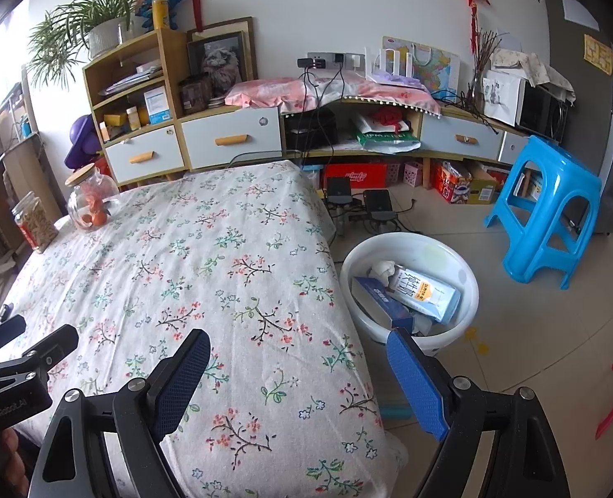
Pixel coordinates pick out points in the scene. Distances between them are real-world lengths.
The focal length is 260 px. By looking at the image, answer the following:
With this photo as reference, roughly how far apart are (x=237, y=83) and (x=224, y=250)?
0.968 meters

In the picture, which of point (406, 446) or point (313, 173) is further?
point (313, 173)

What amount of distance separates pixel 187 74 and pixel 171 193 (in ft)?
2.452

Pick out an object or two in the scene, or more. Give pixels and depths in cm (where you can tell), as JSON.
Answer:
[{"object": "blue box", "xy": [376, 299], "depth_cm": 31.1}, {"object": "crumpled white wad", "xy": [383, 270], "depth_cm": 37.0}, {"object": "blue stool", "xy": [546, 208]}, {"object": "pale blue packet", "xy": [426, 293], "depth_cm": 32.4}, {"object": "white plastic basin", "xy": [459, 262], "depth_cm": 31.6}]

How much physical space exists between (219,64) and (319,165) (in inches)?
25.94

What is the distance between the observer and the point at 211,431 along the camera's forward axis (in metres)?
0.162

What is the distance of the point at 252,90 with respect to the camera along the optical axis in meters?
0.808

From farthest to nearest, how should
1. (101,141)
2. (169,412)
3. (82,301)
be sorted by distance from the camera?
(101,141) > (82,301) > (169,412)

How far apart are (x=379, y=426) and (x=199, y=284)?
0.834 feet

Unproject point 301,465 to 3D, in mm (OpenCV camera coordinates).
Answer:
(-3, 163, 142)

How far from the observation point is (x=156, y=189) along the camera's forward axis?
1.669 ft

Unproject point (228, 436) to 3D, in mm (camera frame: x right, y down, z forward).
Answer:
(-63, 152, 160)

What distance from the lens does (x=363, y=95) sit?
0.817m

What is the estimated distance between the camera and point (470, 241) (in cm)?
82.6

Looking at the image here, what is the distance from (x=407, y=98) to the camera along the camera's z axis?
2.680 feet

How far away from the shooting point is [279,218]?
15.37 inches

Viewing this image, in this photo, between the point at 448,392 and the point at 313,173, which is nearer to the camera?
the point at 448,392

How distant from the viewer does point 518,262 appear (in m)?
0.660
